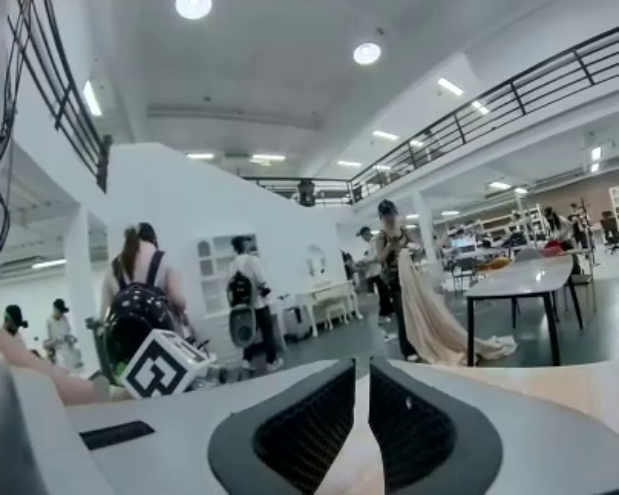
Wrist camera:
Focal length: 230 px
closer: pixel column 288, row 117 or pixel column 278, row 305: Pixel column 278, row 305.
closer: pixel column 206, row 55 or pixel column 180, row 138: Pixel column 206, row 55.
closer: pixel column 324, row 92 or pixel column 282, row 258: Pixel column 282, row 258.
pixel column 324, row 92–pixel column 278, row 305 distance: 552 cm.
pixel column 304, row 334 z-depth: 370 cm.
